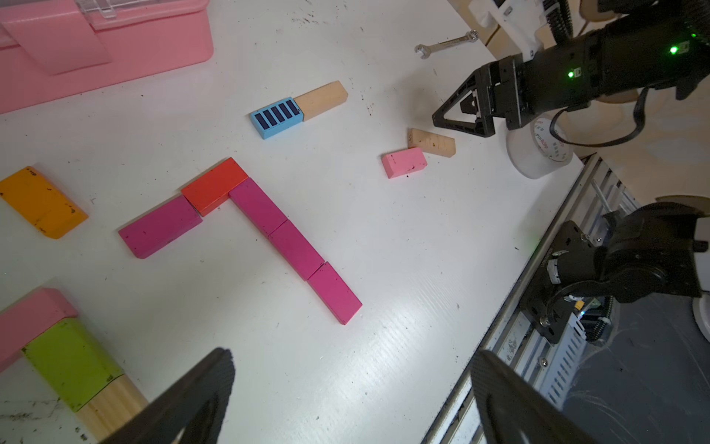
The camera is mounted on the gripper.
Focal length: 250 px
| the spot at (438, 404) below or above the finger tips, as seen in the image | Below. |
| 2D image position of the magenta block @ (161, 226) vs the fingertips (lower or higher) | Higher. |
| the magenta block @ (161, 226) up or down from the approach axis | Down. |
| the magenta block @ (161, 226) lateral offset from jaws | Left: 18.0cm. |
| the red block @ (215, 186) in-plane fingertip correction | Left: 14.3cm, then up: 0.3cm. |
